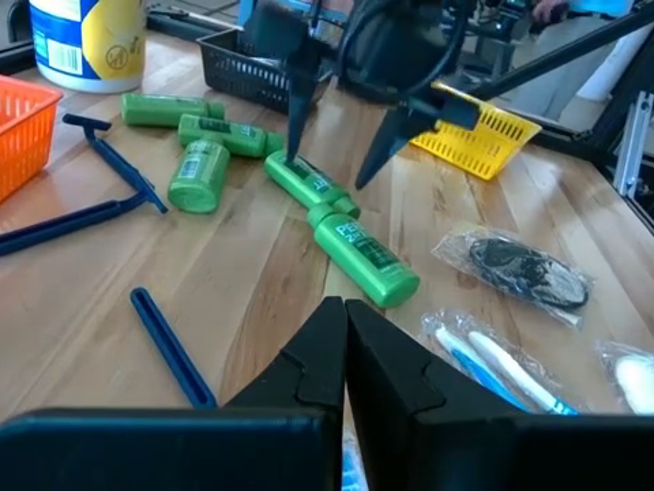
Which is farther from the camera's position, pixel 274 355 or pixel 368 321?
pixel 274 355

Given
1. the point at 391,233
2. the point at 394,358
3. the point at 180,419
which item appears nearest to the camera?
the point at 180,419

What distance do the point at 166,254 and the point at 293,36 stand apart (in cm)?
17.6

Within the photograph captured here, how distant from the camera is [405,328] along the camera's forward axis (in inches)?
11.82

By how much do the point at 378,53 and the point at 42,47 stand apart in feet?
1.19

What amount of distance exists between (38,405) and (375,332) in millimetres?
186

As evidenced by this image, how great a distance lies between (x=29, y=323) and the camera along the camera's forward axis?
0.733 feet

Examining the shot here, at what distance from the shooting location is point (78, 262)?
266 mm

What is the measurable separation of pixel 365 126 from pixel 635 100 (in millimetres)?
430

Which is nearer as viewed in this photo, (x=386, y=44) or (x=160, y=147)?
(x=386, y=44)

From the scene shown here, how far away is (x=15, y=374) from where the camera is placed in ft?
0.66

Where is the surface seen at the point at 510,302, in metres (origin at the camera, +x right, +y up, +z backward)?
(0.145, -0.045, -0.357)

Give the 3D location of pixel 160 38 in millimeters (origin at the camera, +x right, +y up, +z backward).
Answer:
(-262, 324, -677)

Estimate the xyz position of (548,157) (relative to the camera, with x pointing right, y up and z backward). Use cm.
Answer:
(34.4, 13.7, -70.4)

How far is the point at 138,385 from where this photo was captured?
0.705 feet

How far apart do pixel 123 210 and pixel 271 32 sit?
16.4cm

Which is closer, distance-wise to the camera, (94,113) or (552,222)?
(94,113)

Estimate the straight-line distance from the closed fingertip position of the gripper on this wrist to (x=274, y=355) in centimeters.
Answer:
15.4

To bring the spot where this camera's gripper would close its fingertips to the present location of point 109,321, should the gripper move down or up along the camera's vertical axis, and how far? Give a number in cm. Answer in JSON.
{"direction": "down", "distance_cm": 2.2}

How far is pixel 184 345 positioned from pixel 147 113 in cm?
27.2

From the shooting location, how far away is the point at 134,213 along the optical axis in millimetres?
318

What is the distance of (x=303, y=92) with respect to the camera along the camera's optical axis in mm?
333

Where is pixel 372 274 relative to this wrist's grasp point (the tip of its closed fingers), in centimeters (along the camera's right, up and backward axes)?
(2.7, 0.0, -19.5)

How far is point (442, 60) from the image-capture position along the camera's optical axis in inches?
11.11

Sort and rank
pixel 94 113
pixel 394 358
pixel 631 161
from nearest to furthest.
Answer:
pixel 394 358, pixel 94 113, pixel 631 161

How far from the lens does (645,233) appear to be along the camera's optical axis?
55.8 cm

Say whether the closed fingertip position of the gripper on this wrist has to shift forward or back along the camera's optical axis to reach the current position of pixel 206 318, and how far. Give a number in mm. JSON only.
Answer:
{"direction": "forward", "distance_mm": 151}
